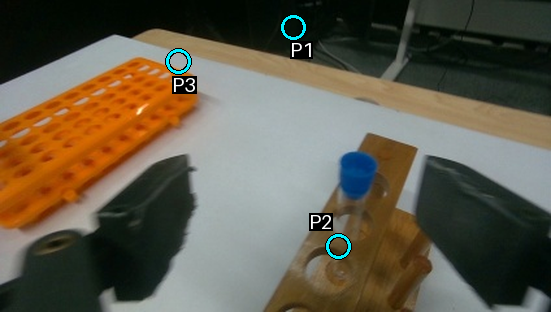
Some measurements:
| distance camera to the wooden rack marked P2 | 140 mm. |
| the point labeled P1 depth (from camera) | 1563 mm. |
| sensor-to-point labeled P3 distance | 493 mm. |
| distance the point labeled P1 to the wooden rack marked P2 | 1612 mm. |
